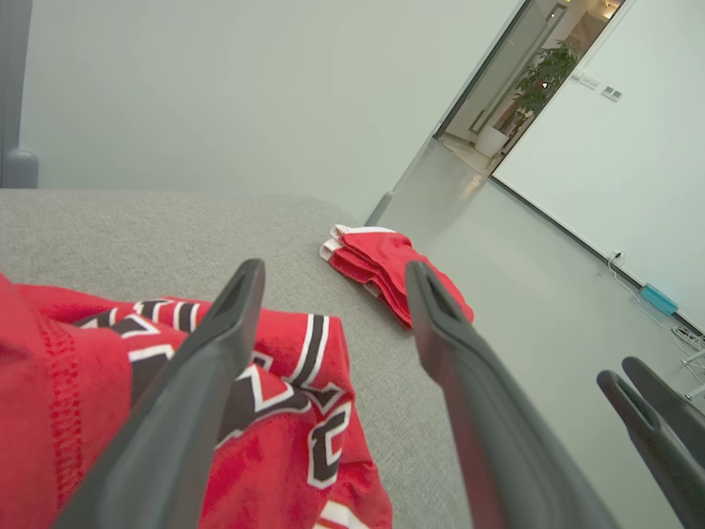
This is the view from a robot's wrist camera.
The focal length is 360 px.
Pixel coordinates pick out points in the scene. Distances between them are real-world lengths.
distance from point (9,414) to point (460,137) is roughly 478.0 centimeters
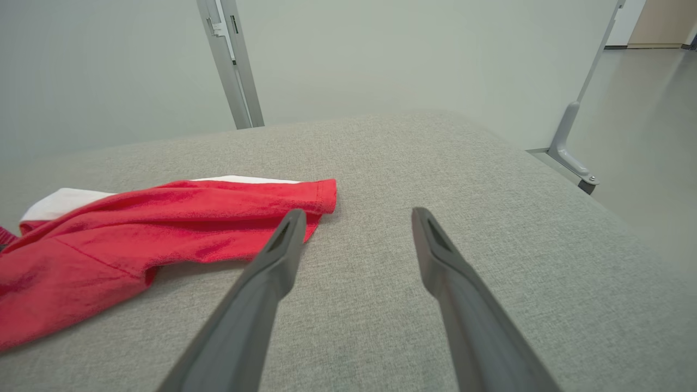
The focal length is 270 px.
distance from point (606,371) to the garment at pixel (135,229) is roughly 30.6 centimeters
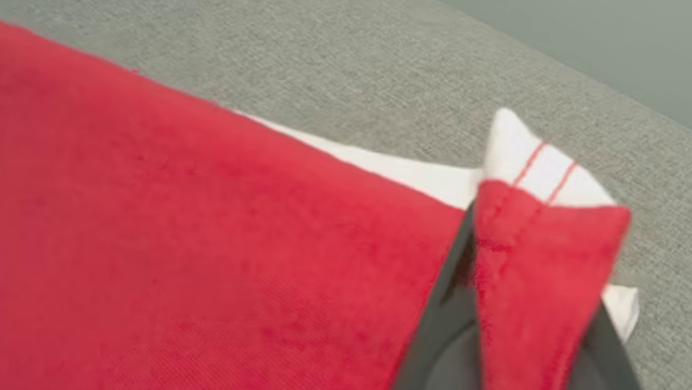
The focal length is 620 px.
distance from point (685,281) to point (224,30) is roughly 22.4 centimeters
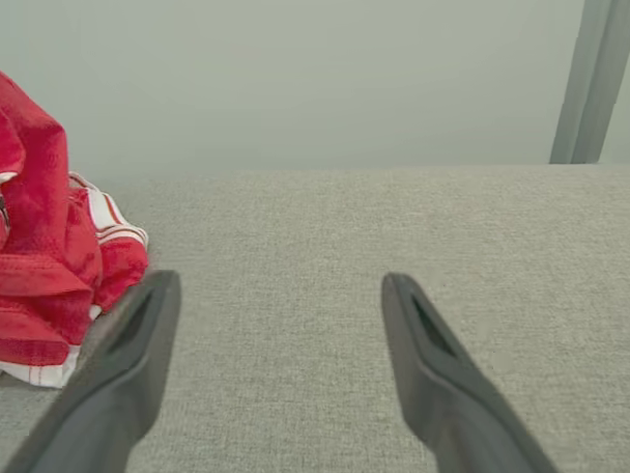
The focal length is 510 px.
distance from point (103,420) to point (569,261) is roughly 31.0 centimeters
